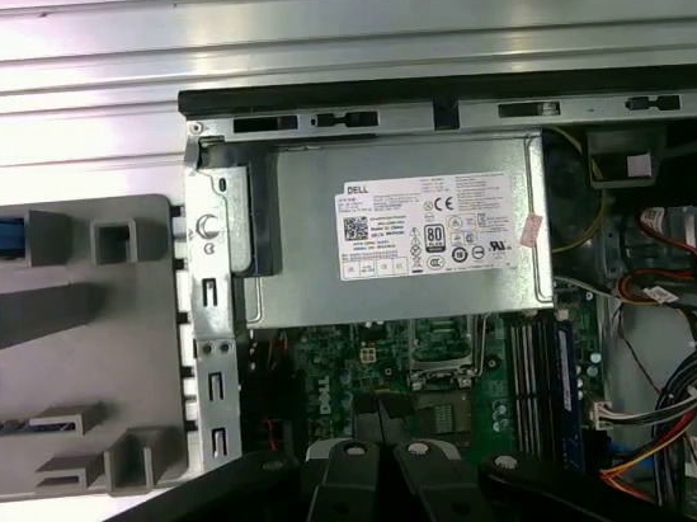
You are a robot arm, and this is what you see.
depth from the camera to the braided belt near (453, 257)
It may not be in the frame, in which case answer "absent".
absent
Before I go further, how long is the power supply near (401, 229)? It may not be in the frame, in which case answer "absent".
I'd guess 11.3 cm.
